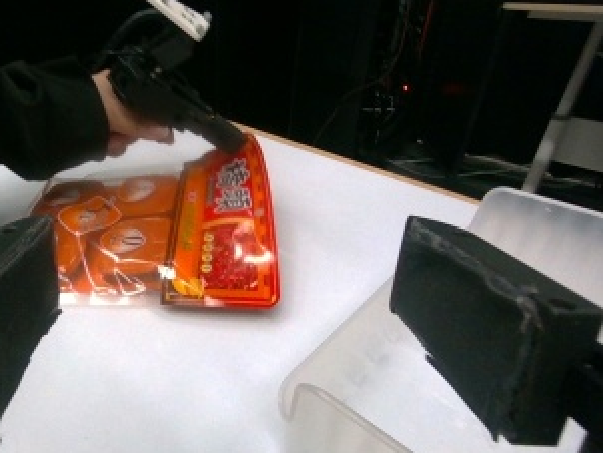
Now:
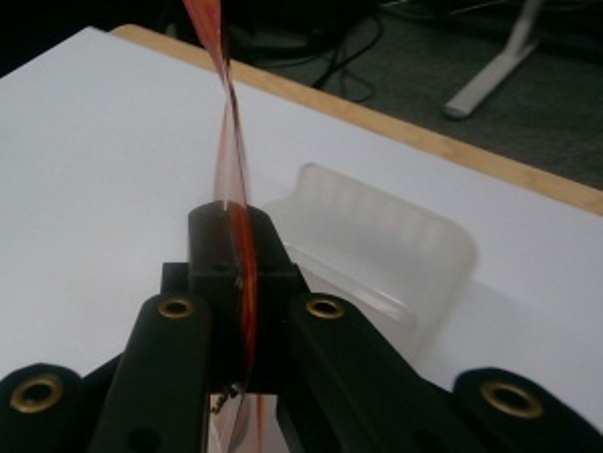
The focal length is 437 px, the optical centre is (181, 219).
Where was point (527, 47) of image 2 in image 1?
hidden
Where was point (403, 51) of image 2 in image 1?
hidden
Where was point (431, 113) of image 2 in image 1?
hidden
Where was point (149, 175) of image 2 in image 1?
hidden
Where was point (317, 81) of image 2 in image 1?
hidden
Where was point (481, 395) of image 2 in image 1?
on the gripper
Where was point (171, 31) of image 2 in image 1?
hidden
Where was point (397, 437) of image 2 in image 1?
on the gripper
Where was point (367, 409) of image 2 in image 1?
on the gripper
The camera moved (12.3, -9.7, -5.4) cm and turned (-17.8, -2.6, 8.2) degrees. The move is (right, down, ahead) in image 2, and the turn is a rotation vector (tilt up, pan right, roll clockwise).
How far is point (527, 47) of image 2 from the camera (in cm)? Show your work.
Same point in image 1: hidden, so can't triangulate
Estimated depth ≈ 147.2 cm
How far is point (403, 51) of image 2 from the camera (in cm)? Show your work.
Same point in image 1: hidden, so can't triangulate
Estimated depth ≈ 163.3 cm
